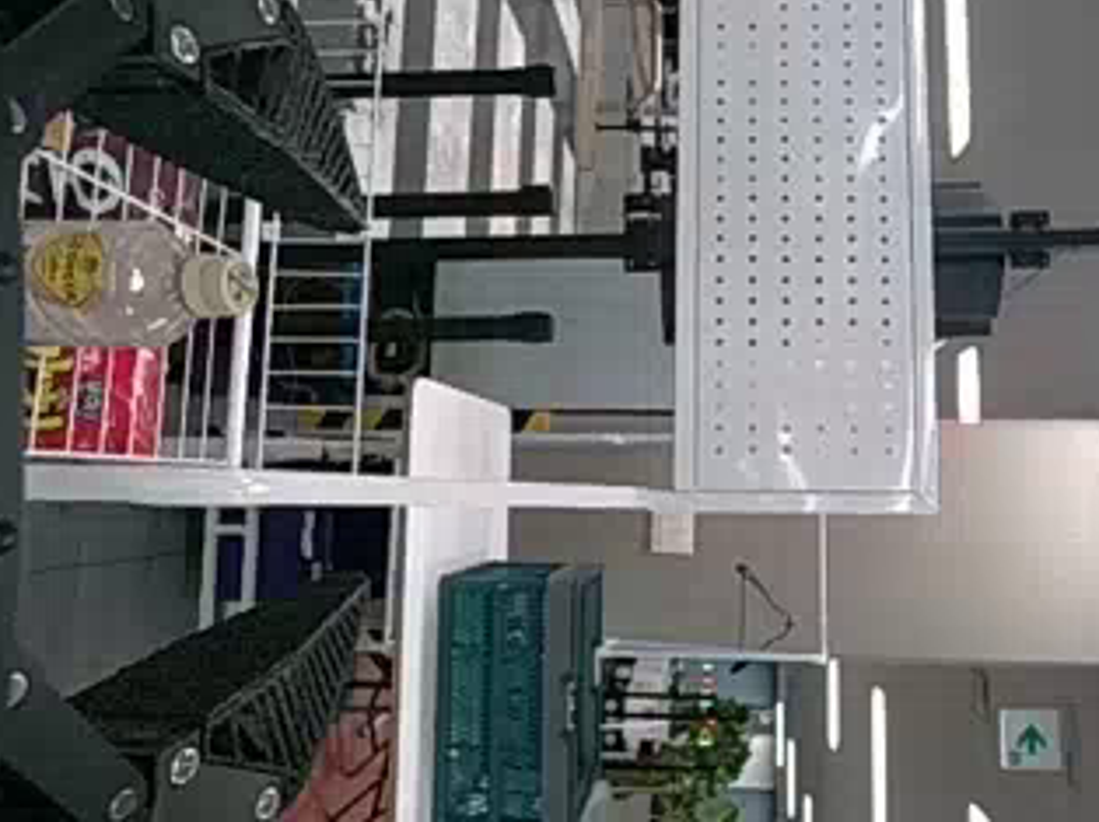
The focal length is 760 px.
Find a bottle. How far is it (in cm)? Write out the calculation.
Pixel: (124, 288)
Edge pixels: (141, 222), (141, 344)
Apparent size = 344 - 222 = 122 px
Actual size ~ 5.7 cm
Depth = focal length * actual size / apparent size = 760 * 5.7 / 122 = 35.5 cm
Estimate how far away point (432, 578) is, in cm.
133.3
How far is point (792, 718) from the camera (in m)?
4.317
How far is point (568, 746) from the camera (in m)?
1.367
